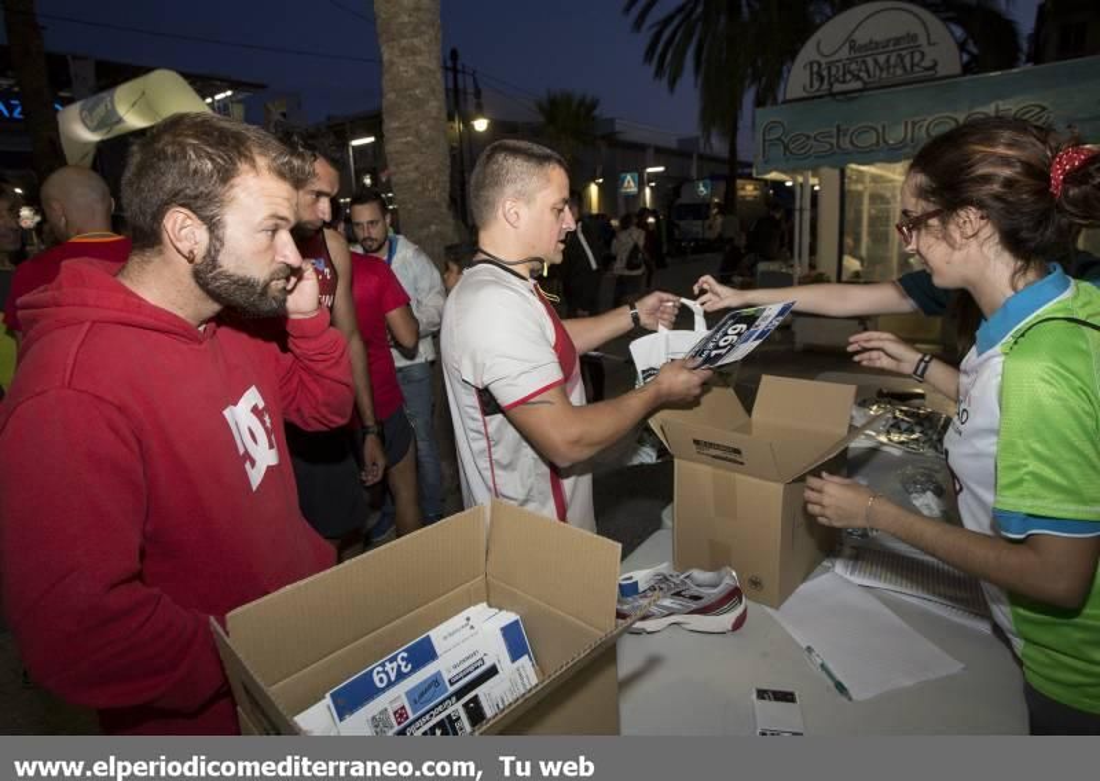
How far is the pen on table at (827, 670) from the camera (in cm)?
145.3
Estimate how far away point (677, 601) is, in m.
1.634
